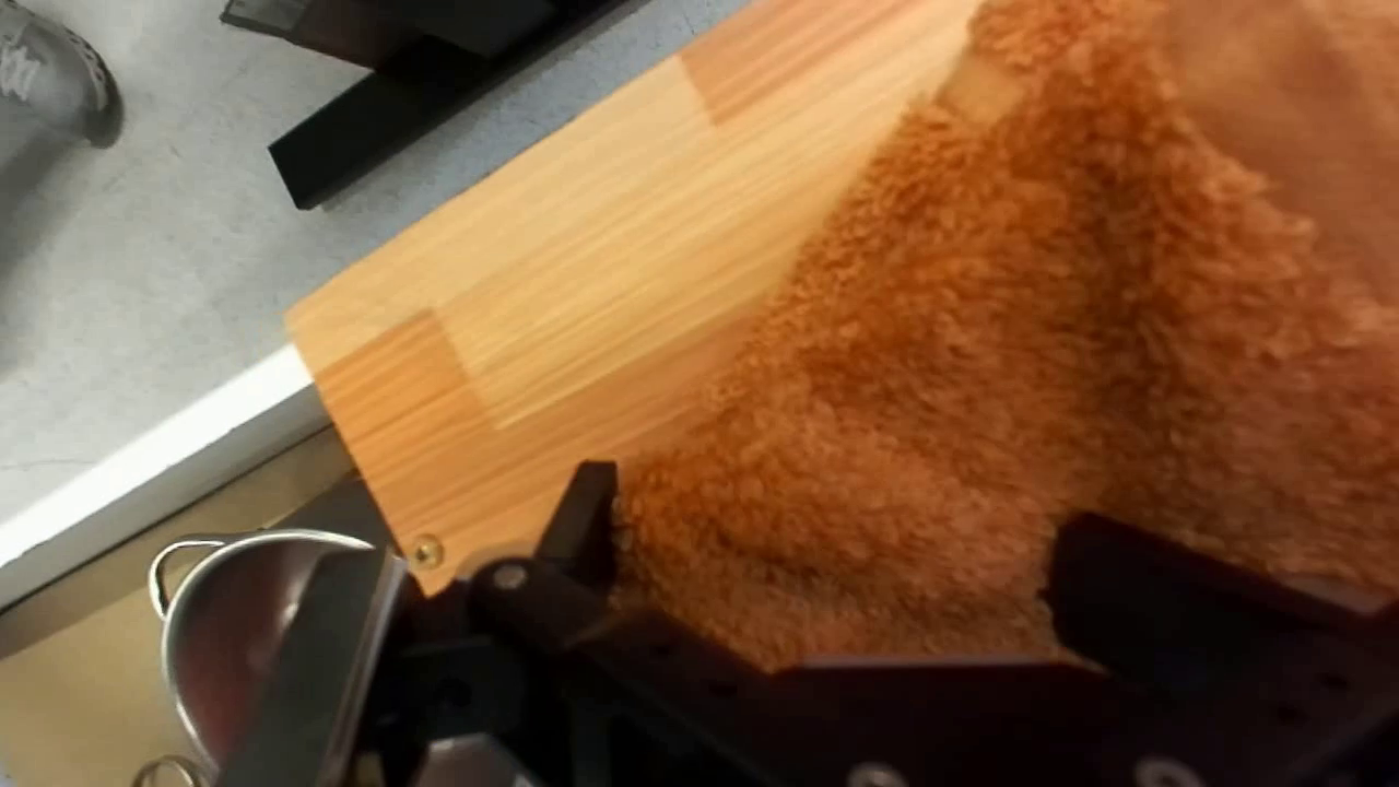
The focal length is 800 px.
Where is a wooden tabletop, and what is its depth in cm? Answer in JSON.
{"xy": [579, 295], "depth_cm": 16.0}
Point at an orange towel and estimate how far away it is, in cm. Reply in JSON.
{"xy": [929, 437], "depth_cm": 13.8}
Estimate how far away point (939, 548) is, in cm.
13.7
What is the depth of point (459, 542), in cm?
17.5
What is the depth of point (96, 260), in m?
0.933
